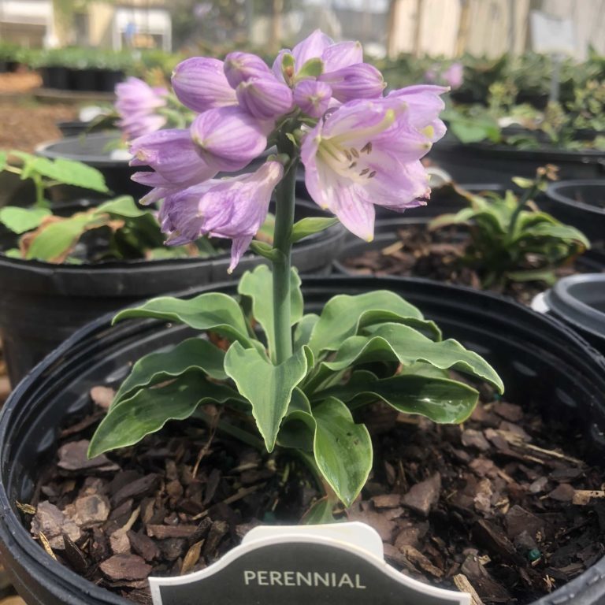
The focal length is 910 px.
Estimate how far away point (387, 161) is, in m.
0.22
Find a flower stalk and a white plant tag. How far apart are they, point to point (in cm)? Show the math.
Flower stalk: pixel (283, 253), depth: about 23.3 cm
White plant tag: pixel (302, 572), depth: about 20.2 cm
Gap across the image: about 7.3 cm
Depth gap = 23.3 - 20.2 = 3.1 cm
Total distance = sqrt(gap across the image^2 + depth gap^2) = sqrt(7.3^2 + 3.1^2) = 7.9 cm
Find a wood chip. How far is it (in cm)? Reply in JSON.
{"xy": [125, 567], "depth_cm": 23.2}
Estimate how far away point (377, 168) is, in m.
0.22
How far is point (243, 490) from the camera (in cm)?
25.6
